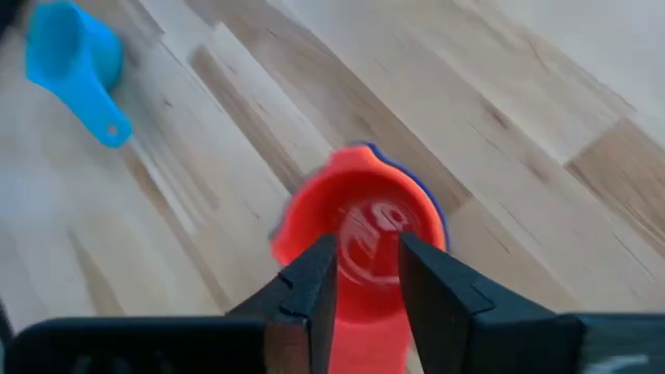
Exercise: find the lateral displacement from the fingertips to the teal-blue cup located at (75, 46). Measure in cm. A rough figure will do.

left 24 cm

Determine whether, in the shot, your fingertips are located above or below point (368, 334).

above

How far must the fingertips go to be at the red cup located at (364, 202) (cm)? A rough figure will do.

8 cm

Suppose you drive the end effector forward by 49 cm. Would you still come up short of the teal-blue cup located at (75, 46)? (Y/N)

N

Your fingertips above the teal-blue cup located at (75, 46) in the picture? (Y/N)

N

